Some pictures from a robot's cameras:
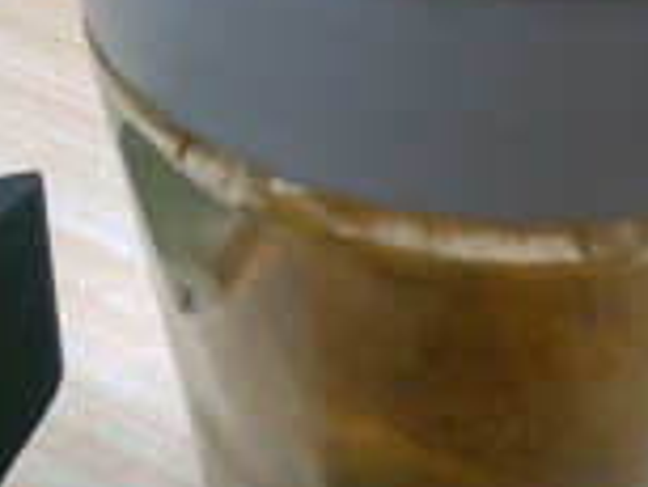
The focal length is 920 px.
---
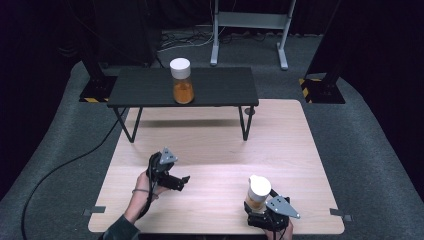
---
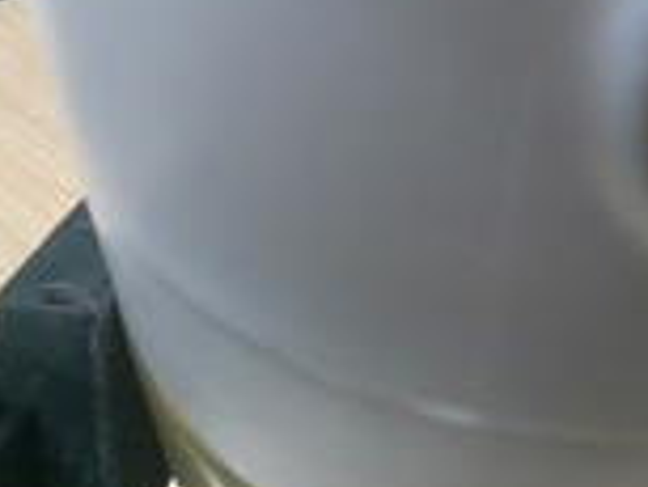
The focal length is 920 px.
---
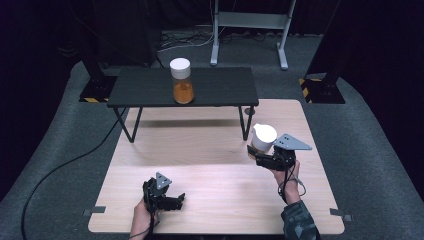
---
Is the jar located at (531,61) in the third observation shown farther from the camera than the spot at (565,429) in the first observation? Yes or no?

no

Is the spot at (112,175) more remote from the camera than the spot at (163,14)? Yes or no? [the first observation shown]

yes

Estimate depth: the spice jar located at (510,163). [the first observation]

around 5.9 cm

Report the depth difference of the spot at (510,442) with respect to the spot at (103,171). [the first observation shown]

around -12.0 cm

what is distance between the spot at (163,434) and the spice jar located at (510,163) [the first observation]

around 11.3 cm

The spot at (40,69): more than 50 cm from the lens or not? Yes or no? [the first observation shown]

no

